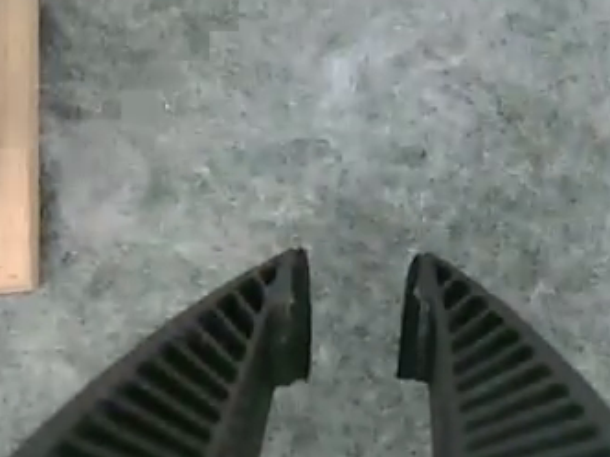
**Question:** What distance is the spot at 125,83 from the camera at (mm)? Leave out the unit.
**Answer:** 158

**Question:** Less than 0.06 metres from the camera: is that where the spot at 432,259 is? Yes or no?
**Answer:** No.

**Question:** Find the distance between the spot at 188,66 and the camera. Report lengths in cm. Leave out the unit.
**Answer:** 16.1

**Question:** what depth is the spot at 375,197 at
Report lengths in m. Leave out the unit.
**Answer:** 0.162

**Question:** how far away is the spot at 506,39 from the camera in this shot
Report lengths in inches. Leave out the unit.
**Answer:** 6.7

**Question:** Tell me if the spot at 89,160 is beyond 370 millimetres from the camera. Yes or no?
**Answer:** No.

